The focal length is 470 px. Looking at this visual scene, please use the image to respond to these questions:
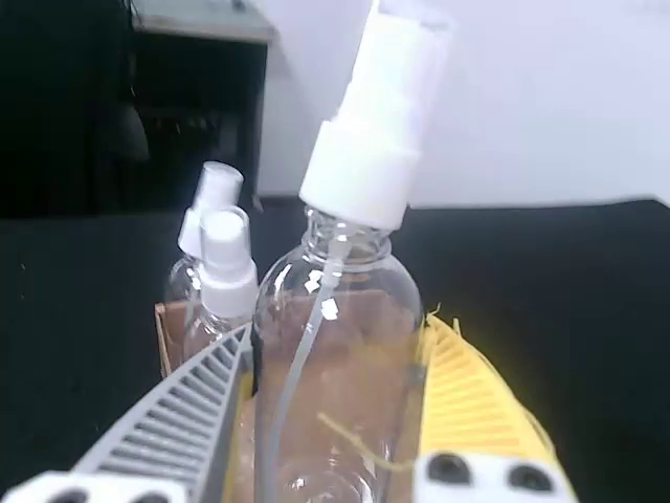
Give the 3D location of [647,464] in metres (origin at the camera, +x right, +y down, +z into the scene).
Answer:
(0.213, 0.143, 0.310)

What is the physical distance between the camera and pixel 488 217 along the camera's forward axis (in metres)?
0.577

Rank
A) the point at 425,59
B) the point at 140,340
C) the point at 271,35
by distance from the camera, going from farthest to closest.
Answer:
the point at 271,35 > the point at 140,340 > the point at 425,59

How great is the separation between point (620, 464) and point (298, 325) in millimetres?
304

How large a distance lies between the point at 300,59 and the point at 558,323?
4.531 feet

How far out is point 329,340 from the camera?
0.111m

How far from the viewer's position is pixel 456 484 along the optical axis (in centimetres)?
7.4

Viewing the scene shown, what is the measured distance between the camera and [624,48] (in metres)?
0.693

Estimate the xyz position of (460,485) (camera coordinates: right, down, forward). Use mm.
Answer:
(21, 37, 73)

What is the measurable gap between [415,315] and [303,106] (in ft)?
5.313

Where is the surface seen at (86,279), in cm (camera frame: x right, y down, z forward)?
(-18.7, 2.6, 37.9)

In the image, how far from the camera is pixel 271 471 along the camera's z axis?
13.1cm

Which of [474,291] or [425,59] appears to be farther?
[474,291]

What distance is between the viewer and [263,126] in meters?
1.743

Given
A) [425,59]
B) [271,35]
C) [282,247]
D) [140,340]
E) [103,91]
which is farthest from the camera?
[271,35]

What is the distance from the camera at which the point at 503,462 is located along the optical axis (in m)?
0.077

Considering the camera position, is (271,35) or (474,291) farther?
(271,35)

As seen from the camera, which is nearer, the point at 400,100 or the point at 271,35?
the point at 400,100

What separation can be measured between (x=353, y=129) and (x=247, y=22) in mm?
1652

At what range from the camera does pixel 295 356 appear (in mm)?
114

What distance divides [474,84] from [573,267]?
24.37 inches

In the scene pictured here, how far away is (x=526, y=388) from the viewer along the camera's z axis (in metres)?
0.353

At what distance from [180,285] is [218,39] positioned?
1.502 metres
